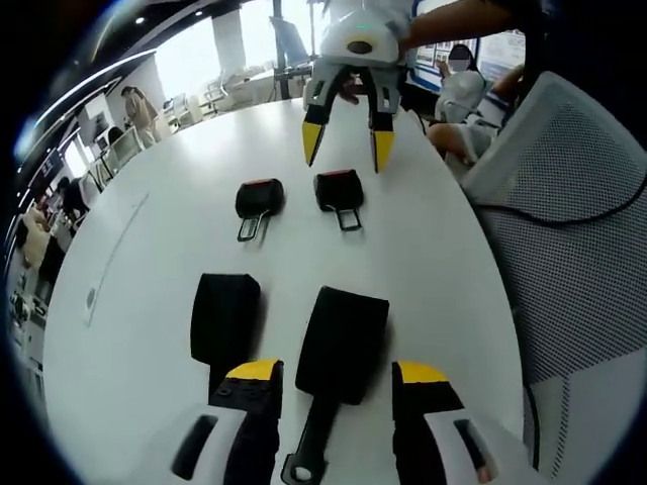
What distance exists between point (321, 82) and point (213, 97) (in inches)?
151.39

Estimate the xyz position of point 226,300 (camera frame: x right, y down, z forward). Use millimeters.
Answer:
(-78, 31, 144)

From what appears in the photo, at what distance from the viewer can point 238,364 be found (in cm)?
13.1

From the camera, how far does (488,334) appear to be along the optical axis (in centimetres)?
14.4

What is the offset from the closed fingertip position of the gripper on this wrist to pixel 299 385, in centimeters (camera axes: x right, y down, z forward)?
(-2.4, 2.2, 0.3)

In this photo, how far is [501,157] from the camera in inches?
7.31

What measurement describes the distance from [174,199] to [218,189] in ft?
0.312

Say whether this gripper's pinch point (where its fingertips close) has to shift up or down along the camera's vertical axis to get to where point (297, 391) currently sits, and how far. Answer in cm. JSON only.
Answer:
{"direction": "down", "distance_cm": 3.7}

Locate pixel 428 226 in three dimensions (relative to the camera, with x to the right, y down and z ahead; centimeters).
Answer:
(10.2, -3.5, 21.1)

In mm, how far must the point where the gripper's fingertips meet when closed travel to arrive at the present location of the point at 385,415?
64

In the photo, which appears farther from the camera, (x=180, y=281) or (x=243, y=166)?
(x=243, y=166)

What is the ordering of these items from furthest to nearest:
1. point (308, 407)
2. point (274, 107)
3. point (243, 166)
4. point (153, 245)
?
point (274, 107), point (243, 166), point (153, 245), point (308, 407)

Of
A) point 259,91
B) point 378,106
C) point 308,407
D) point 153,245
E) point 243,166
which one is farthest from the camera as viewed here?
point 259,91

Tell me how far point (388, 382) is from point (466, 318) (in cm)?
8.7

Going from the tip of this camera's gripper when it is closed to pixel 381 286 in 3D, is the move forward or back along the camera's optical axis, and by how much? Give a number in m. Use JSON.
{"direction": "forward", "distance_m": 0.062}

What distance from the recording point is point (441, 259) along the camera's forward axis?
189 millimetres

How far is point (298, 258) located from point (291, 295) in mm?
38

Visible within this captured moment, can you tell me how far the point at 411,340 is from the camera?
0.151 metres

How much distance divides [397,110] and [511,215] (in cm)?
17.5

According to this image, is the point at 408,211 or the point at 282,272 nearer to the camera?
the point at 282,272

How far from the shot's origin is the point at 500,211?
19.3cm

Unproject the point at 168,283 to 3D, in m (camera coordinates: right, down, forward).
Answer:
(-0.183, 0.027, 0.188)

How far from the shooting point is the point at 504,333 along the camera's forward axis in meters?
0.141

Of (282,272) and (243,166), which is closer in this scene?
(282,272)

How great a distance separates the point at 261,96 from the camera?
88.83 inches

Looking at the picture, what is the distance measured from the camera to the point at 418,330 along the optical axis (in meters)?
0.154

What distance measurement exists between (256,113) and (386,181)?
0.473 meters
